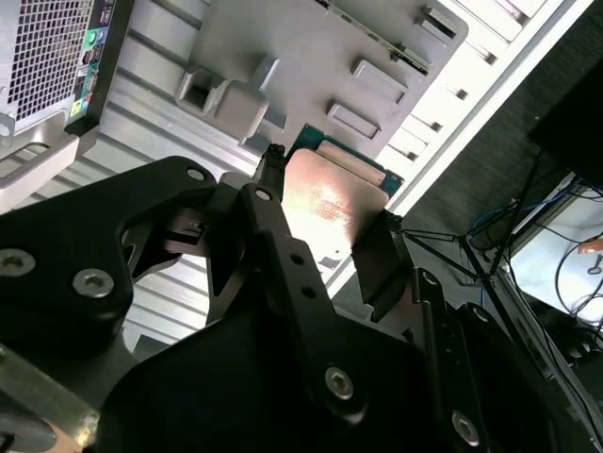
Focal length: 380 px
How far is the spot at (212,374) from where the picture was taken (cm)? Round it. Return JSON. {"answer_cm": 6}
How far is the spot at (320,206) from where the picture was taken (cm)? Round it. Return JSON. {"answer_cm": 15}
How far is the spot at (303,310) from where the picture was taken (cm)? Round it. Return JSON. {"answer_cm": 7}
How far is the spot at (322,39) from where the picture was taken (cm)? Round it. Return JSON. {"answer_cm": 35}
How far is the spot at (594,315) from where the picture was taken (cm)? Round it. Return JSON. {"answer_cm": 152}
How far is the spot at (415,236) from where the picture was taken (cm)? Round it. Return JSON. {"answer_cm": 135}
